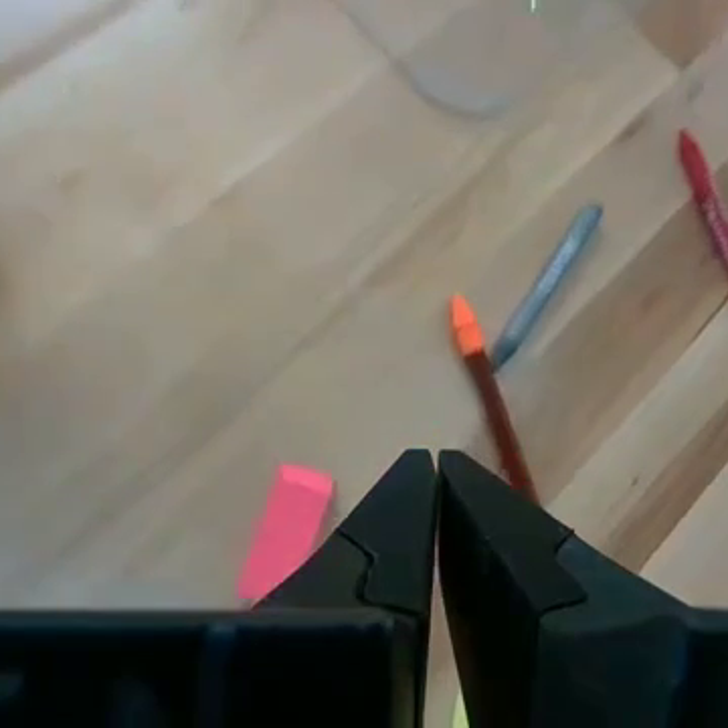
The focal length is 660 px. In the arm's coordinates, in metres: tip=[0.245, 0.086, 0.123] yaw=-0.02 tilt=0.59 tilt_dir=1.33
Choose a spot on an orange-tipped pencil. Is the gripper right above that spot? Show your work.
Orange-tipped pencil: at (492, 395)
Spot straight below the gripper: (357, 506)
Error right in the picture ≈ 0.053 m
Error up in the picture ≈ 0.043 m
Picture right, in the arm's axes = (cos(yaw), sin(yaw)) = (cos(-0.02), sin(-0.02)) = (1.000, -0.020)
Picture up, in the arm's axes = (-sin(yaw), cos(yaw)) = (0.020, 1.000)
Move = error right × picture right + error up × picture up = 0.053 × (1.000, -0.020) + 0.043 × (0.020, 1.000) = (0.054, 0.042) m
New position = tip + move = (0.245, 0.086) + (0.054, 0.042) = (0.299, 0.128) m
Length of the move = √(0.054² + 0.042²) = 0.068 m
Lined up (within 0.02 m)? 0.068 ≥ 0.02, so no
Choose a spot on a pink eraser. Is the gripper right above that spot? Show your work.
Pink eraser: at (284, 530)
Spot straight below the gripper: (357, 506)
Error right in the picture ≈ -0.027 m
Error up in the picture ≈ -0.009 m
Picture right, in the arm's axes = (cos(yaw), sin(yaw)) = (cos(-0.02), sin(-0.02)) = (1.000, -0.020)
Picture up, in the arm's axes = (-sin(yaw), cos(yaw)) = (0.020, 1.000)
Move = error right × picture right + error up × picture up = -0.027 × (1.000, -0.020) + (-0.009) × (0.020, 1.000) = (-0.027, -0.008) m
New position = tip + move = (0.245, 0.086) + (-0.027, -0.008) = (0.218, 0.078) m
Length of the move = √((-0.027)² + (-0.008)²) = 0.028 m
Lined up (within 0.02 m)? 0.028 ≥ 0.02, so no
